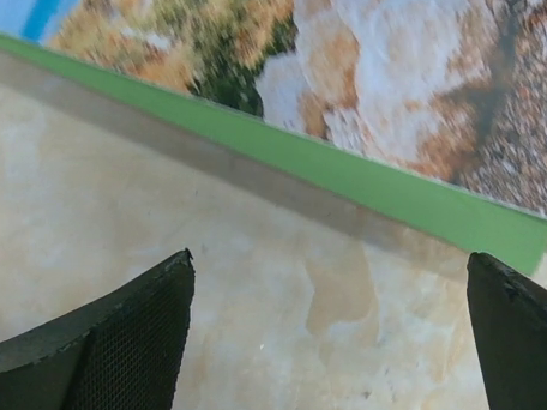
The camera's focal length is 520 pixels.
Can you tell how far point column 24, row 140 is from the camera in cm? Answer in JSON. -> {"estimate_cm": 21.7}
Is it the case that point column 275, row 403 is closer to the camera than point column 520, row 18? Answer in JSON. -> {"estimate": false}
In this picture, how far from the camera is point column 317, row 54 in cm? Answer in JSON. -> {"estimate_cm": 19.4}
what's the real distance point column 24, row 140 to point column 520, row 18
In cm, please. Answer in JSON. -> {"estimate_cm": 19.9}
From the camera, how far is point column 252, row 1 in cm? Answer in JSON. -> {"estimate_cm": 19.7}
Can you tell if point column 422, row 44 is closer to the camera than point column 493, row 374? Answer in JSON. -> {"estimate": false}
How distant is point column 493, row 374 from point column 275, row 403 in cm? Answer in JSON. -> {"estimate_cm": 11.8}
